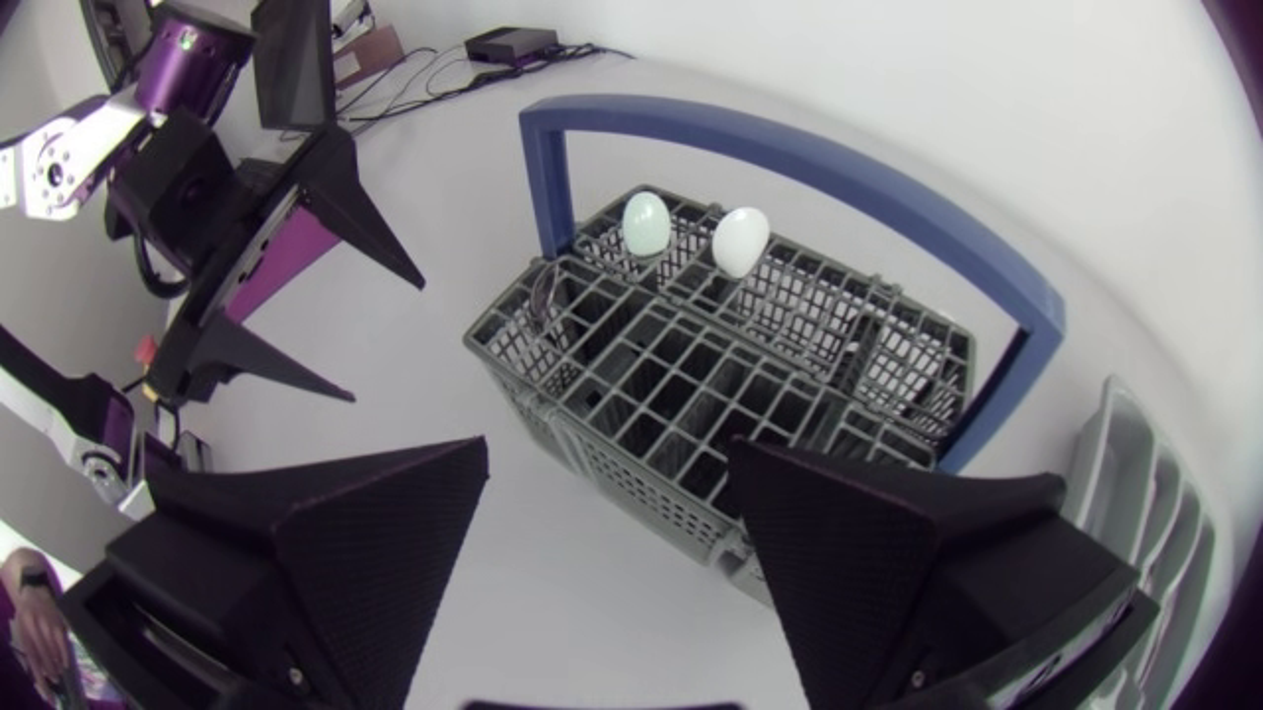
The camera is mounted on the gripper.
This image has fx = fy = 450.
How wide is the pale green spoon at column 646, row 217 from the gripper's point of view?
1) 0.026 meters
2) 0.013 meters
1
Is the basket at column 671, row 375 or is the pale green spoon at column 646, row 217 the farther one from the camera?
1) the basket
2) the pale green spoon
2
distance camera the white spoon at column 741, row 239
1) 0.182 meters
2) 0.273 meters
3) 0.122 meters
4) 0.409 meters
1
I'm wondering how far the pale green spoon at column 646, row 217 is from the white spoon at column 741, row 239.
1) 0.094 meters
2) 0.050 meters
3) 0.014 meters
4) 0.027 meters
2
